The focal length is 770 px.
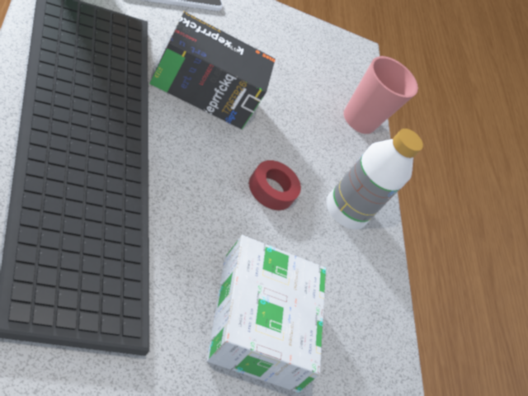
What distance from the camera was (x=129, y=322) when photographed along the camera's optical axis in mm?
669

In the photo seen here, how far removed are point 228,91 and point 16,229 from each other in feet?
0.989

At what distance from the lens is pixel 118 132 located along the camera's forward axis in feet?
2.607

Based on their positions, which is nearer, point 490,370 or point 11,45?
point 11,45

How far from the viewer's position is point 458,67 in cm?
262.3

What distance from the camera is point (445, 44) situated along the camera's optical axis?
8.782ft

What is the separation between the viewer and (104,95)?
81.7 cm

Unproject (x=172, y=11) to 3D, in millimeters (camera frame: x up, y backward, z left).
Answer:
(236, -981, 117)

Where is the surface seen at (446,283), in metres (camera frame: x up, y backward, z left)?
(-0.215, -1.948, -0.460)

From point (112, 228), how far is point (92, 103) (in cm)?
15.6

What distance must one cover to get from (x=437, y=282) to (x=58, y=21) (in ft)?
4.368

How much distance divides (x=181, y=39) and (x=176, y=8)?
15.7 centimetres

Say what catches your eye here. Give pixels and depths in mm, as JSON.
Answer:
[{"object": "keyboard", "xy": [81, 185], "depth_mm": 734}, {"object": "cup", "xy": [378, 97], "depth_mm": 956}]

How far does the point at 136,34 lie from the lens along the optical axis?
0.898 meters

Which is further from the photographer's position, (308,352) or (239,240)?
(239,240)

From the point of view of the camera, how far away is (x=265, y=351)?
68.4 centimetres

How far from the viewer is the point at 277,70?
3.308 ft

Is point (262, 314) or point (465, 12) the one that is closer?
point (262, 314)
